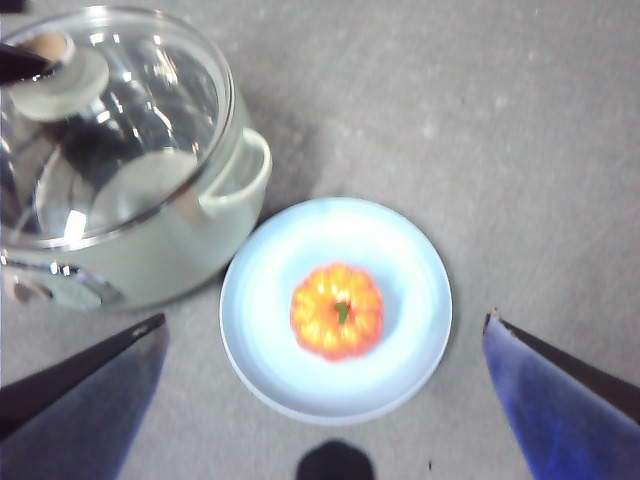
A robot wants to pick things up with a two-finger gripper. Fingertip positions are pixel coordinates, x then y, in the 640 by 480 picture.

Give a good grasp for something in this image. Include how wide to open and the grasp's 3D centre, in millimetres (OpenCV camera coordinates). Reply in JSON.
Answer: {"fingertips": [[284, 327], [389, 304]], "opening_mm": 90, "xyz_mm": [8, 65, 376]}

